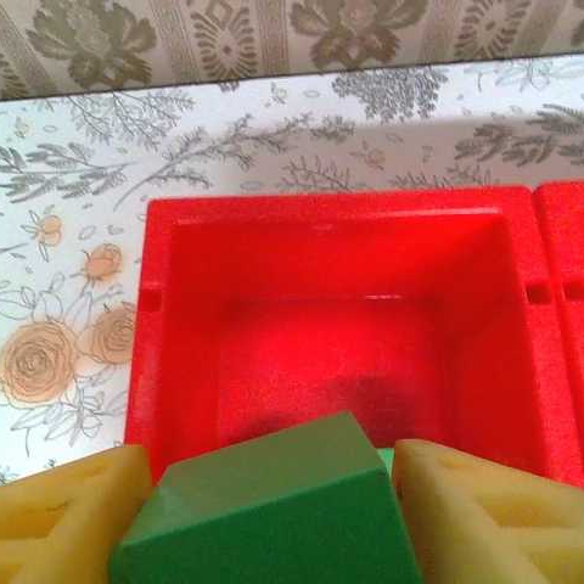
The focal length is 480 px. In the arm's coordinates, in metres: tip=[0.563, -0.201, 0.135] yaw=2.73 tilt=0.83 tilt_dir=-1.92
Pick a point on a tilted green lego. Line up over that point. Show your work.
Tilted green lego: pixel (271, 504)
Where the gripper would land: (272, 466)
Gap right in the image ~ 0.001 m
Gap up in the image ~ -0.006 m
Image right, in the arm's axes = (cos(yaw), sin(yaw)) = (cos(2.73), sin(2.73)) = (-0.916, 0.400)
Image up, in the arm's axes = (-sin(yaw), cos(yaw)) = (-0.400, -0.916)
Move = gap right * image right + gap up * image up = 0.001 * (-0.916, 0.400) + (-0.006) * (-0.400, -0.916) = (0.001, 0.006) m
Goal = tip + move = (0.563, -0.201) + (0.001, 0.006) = (0.564, -0.195) m
Distance to move = sqrt(0.001**2 + 0.006**2) = 0.006 m
Already lined up (within 0.02 m)? 0.006 < 0.02, so yes
